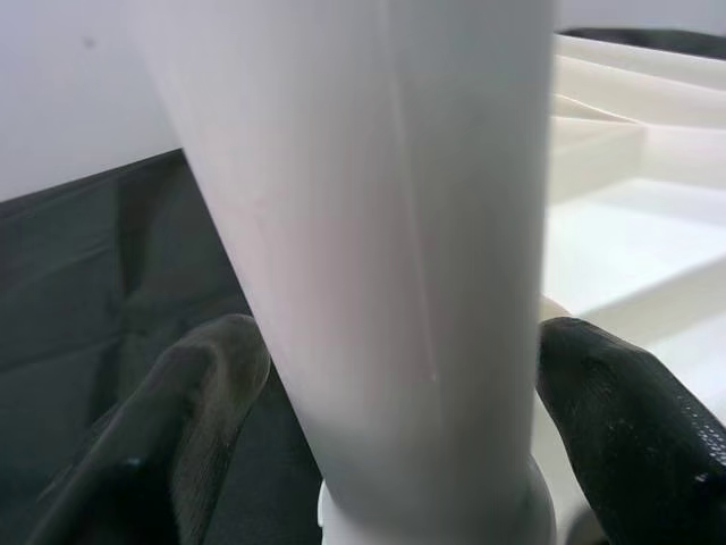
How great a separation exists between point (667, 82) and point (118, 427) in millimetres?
374

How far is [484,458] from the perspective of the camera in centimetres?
7.5

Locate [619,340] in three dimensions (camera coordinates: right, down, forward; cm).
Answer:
(4.4, 1.1, 7.9)

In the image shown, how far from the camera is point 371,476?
0.236 ft

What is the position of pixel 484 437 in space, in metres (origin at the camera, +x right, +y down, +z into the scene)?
(0.019, 0.026, 0.074)

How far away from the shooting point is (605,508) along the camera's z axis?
0.235ft

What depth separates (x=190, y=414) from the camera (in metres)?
0.064

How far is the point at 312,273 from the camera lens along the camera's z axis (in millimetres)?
58

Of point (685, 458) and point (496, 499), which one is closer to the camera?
point (685, 458)

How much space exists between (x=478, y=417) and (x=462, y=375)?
0.010 m

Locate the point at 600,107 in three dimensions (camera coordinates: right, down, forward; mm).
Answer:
(163, -115, 318)

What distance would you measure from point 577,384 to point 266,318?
5.2 cm

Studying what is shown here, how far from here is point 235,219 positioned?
62 mm

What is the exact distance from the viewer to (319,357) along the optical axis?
64 mm

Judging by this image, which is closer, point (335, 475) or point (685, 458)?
point (685, 458)

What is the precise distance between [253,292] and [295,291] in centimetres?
1.2

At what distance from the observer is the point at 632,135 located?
27.4cm

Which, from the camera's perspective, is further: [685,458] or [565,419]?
[565,419]

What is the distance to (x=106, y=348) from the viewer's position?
0.213 metres

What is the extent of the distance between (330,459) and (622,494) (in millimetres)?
45

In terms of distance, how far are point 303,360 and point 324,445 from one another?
0.018 meters
